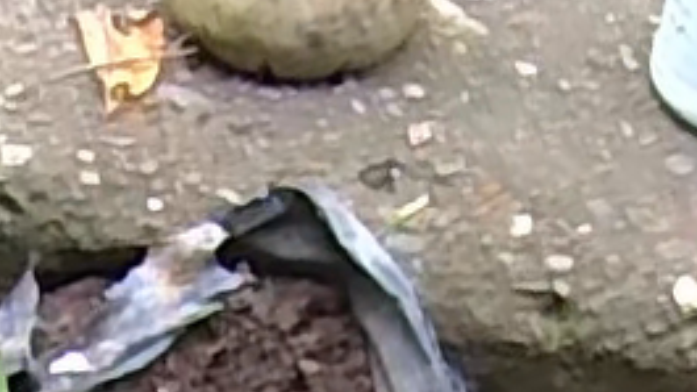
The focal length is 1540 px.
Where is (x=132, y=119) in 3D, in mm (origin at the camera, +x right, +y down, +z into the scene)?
(-144, -51, 1021)

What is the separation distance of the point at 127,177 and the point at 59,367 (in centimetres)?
17.9

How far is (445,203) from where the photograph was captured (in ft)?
3.305

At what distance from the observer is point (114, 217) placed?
96.7 centimetres

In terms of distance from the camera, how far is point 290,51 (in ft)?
3.397

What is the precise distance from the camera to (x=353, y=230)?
2.885 ft

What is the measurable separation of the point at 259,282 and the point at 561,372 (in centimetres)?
21.4

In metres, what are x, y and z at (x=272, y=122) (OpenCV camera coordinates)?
(-0.052, -0.050, 1.043)

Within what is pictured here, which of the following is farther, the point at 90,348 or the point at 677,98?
the point at 677,98

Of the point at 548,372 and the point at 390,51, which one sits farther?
the point at 390,51

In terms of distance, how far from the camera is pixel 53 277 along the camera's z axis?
877mm

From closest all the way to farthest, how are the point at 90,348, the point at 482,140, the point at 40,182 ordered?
the point at 90,348 < the point at 40,182 < the point at 482,140

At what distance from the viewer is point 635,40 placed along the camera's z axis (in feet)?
3.883

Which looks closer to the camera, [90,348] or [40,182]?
[90,348]

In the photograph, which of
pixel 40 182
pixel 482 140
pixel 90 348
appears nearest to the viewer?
pixel 90 348

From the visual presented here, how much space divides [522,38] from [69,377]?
49.6 centimetres

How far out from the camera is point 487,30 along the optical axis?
117.1 centimetres

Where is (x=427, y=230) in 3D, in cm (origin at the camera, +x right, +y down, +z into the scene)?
(5.0, 2.2, 98.9)

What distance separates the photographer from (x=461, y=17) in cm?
117.6

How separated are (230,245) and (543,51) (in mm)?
377

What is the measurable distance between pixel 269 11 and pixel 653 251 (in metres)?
0.294

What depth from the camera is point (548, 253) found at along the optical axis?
0.979m

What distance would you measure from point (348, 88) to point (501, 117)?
0.362 ft
